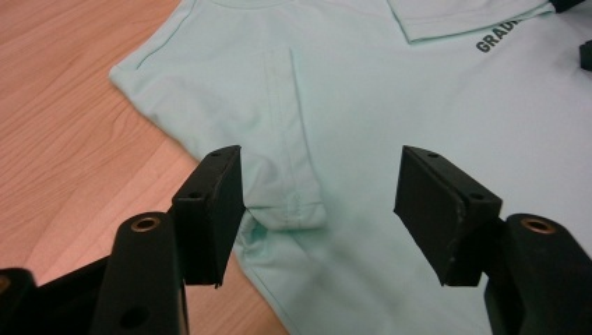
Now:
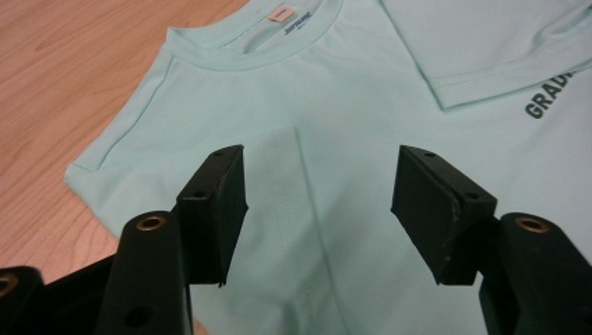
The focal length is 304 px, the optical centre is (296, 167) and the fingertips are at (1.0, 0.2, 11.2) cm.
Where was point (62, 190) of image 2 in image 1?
[106, 87]
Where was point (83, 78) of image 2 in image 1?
[125, 12]
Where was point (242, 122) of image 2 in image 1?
[249, 46]
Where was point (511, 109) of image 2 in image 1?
[465, 45]
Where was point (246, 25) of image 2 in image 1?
out of view
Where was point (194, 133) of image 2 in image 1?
[211, 51]
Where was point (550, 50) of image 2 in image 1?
[502, 3]
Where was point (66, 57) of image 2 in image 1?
out of view
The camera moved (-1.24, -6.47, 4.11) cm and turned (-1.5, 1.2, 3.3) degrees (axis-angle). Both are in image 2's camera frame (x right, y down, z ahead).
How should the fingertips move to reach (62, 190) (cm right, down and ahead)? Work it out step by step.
In image 1: (106, 87)
Lens distortion: small
Without the rotation = (106, 87) rotated by (1.5, -1.2, -3.3) degrees = (91, 89)
Parallax in y = 89 - 190 = -101 px
Pixels from centre = 89 - 167 = -78 px
Depth = (focal length * move down - pixels from centre * move ahead) / parallax = (304 * (-6.47) - (-78) * 4.11) / (-101) = (-1966.88 - (-320.58)) / (-101) = -1646.3 / (-101) = 16.3 cm
Right of the camera ~ -12.7 cm
Down from the camera ~ 1.2 cm
Offset = (right, down, depth) - fingertips = (-12.7, 1.2, 16.3) - (1.0, 0.2, 11.2) = (-13.7, 1.0, 5.1) cm
Would closing now pinch that exact spot? no
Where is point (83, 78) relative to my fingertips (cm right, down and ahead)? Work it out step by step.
In image 1: (125, 12)
Lens distortion: small
Without the rotation = (125, 12) rotated by (1.5, -1.2, -3.3) degrees = (105, 10)
Parallax in y = 10 - 78 = -68 px
Pixels from centre = 10 - 167 = -157 px
Depth = (focal length * move down - pixels from centre * move ahead) / parallax = (304 * (-6.47) - (-157) * 4.11) / (-68) = (-1966.88 - (-645.27)) / (-68) = -1321.61 / (-68) = 19.4 cm
Right of the camera ~ -13.8 cm
Down from the camera ~ -5.7 cm
Offset = (right, down, depth) - fingertips = (-13.8, -5.7, 19.4) - (1.0, 0.2, 11.2) = (-14.8, -5.9, 8.2) cm
Would closing now pinch that exact spot? no
